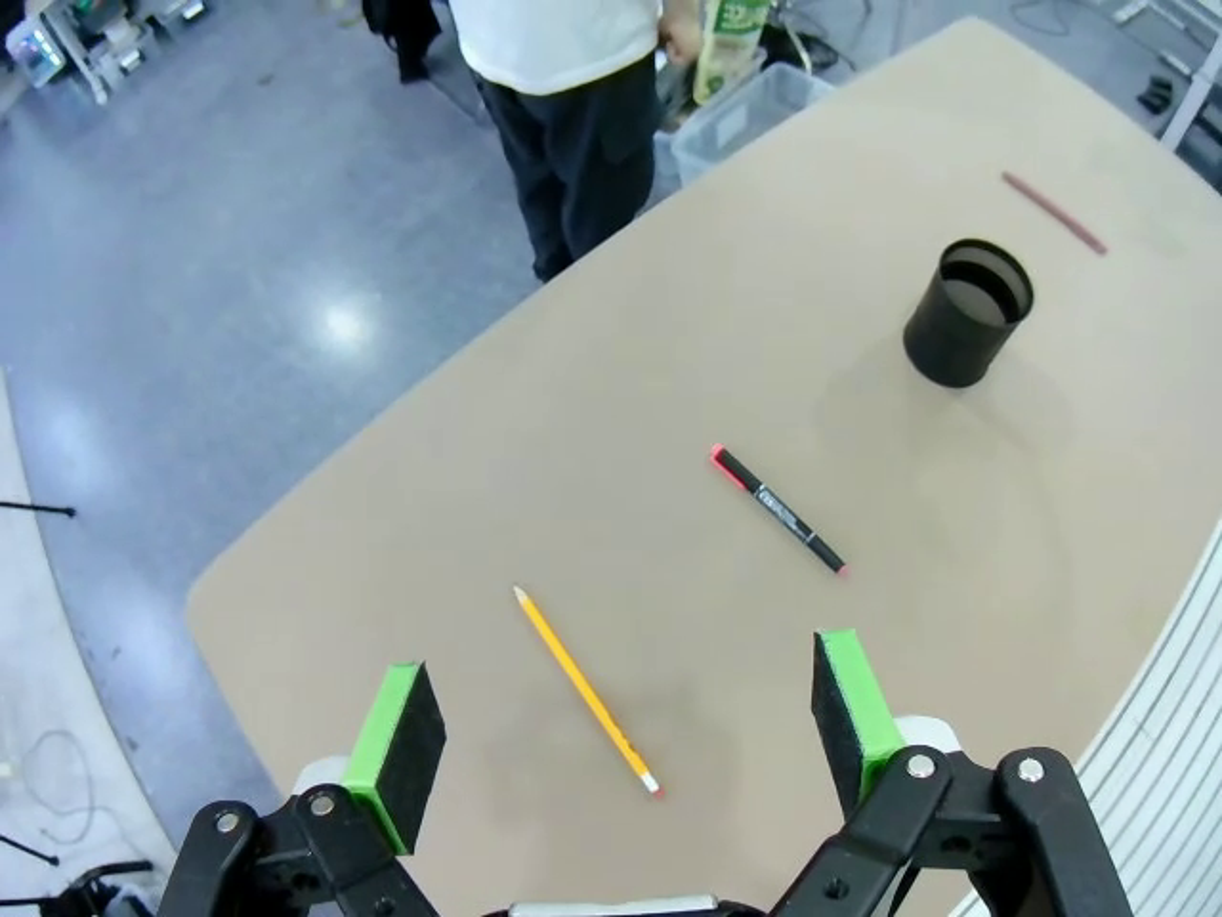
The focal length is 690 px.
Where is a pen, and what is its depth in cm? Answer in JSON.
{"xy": [722, 459], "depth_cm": 52.6}
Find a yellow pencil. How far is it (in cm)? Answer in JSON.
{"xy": [596, 705], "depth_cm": 47.0}
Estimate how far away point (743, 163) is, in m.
0.64
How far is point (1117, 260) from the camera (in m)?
0.57
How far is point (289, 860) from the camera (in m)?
0.09
